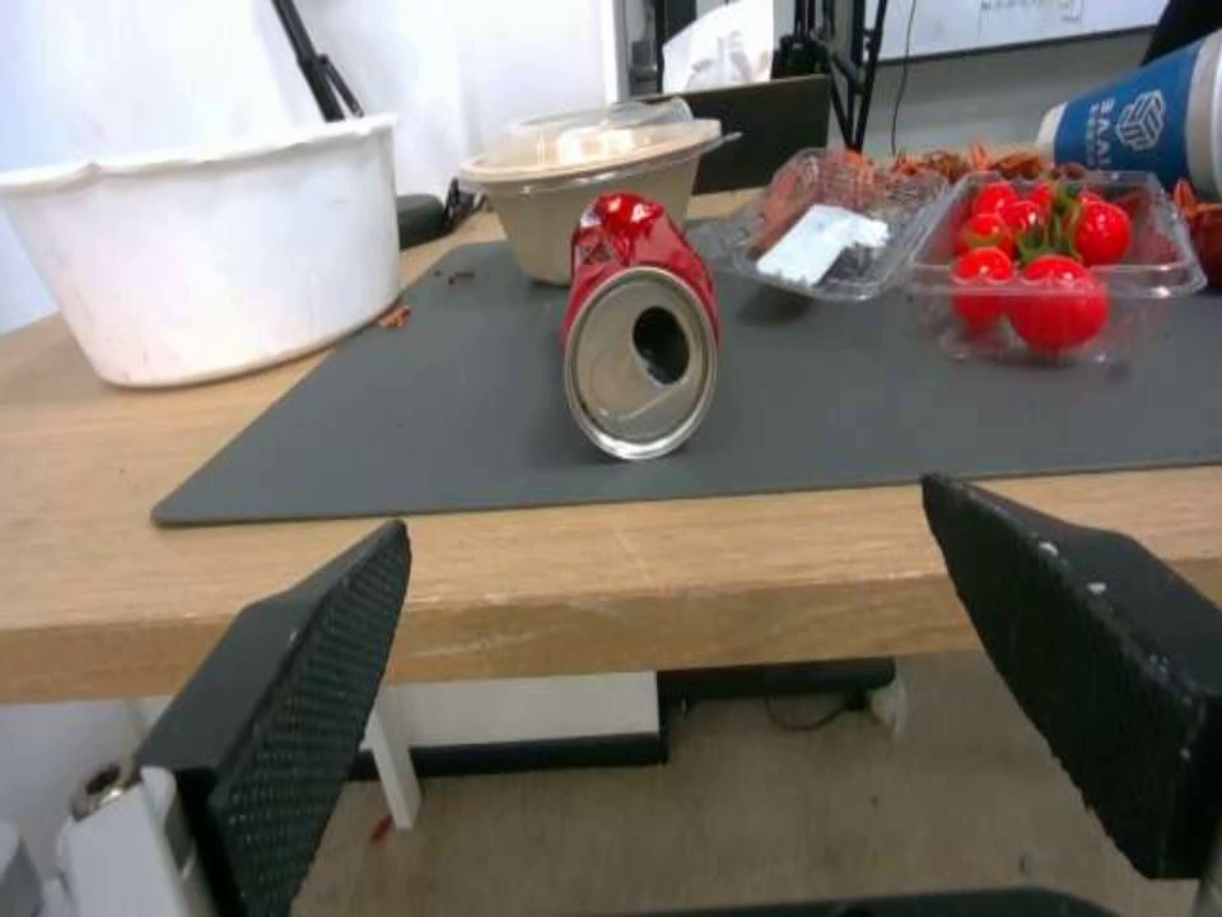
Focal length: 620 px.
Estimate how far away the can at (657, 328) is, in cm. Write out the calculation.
Real size ≈ 5.2 cm
Opposite edges: (564, 322), (719, 332)
Size in pixels = √((719 - 564)² + (332 - 322)²) = 155 px
Depth = focal length · real size / size in pixels = 620 · 5.2 / 155 = 20.8 cm
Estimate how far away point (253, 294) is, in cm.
33.9
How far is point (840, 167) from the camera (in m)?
0.440
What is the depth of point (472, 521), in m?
0.211
